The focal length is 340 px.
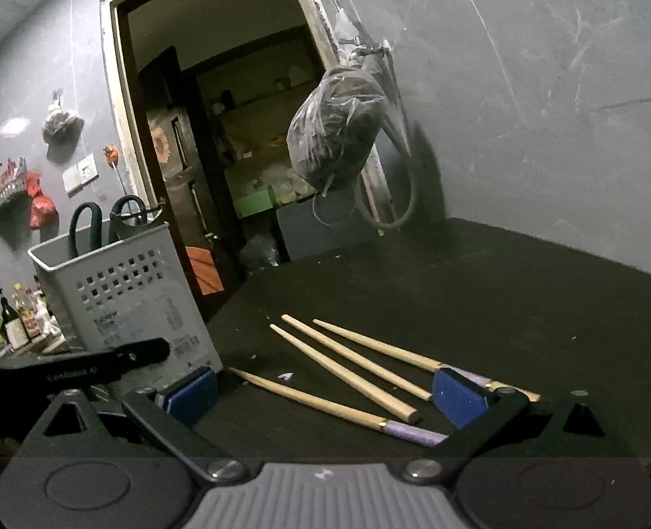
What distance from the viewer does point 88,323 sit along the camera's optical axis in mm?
196

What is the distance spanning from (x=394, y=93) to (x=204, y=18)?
154.7cm

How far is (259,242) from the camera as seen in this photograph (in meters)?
2.109

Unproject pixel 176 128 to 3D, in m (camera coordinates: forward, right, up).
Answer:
(1.706, -0.848, 0.793)

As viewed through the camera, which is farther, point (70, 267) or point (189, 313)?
point (189, 313)

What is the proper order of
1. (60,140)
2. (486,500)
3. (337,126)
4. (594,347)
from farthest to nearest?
(60,140), (337,126), (594,347), (486,500)

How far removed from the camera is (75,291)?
0.626 feet

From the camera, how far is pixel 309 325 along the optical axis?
34.5 centimetres

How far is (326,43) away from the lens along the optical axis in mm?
919

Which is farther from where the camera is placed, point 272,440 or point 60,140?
point 60,140

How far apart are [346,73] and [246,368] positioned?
25.74 inches

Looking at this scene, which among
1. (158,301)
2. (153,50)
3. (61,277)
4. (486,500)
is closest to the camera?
(486,500)

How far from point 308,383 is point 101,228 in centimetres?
22.1

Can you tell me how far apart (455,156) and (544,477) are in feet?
2.176

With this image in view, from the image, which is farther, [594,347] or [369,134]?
[369,134]

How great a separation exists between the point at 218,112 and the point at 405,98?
1790 millimetres

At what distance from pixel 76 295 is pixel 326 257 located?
0.545 meters

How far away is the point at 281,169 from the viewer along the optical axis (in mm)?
2235

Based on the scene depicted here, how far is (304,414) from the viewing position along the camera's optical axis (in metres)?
0.193

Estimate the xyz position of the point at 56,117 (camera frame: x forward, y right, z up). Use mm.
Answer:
(866, -980, 566)

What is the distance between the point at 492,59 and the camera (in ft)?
1.134

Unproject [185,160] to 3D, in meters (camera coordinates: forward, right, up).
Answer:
(1.738, -0.786, 0.596)

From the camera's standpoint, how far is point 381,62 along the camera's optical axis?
776mm
